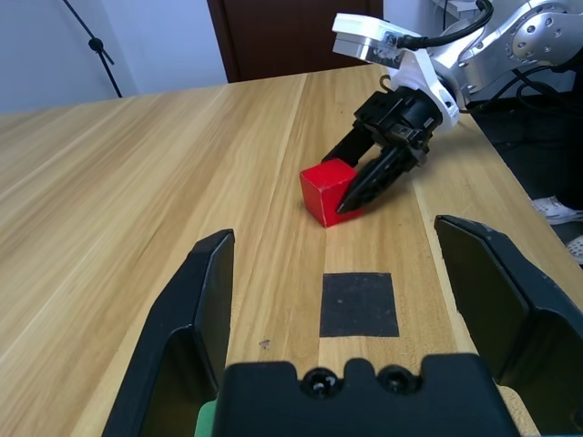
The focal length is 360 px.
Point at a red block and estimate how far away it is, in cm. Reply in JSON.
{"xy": [324, 181], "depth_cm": 30.3}
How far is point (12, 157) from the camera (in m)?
0.571
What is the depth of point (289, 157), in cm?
43.3
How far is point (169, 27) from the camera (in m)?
1.746
